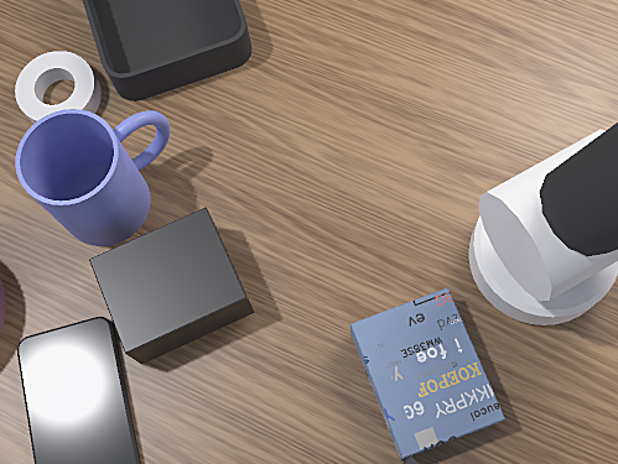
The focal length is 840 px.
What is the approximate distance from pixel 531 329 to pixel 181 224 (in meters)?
0.254

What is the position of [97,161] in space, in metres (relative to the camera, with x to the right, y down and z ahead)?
(-0.160, -0.053, 0.631)

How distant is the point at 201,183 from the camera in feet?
2.071

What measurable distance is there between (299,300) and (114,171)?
0.160 m

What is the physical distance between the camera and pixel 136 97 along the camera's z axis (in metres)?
0.650

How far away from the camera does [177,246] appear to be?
1.861 feet

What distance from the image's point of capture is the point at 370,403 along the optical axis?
57.5 centimetres

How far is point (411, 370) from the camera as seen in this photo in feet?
1.805

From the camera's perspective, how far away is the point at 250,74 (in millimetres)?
658

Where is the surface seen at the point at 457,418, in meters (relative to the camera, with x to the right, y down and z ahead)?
(0.095, 0.120, 0.539)

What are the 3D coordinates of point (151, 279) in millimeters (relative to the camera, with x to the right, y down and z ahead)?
(-106, 32, 561)

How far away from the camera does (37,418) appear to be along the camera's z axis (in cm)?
57.5

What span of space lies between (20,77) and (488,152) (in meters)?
0.365

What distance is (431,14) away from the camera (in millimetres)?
666

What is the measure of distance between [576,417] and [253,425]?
21.8 cm

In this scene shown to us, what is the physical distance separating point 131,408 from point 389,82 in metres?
0.311

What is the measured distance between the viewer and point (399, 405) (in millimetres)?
544
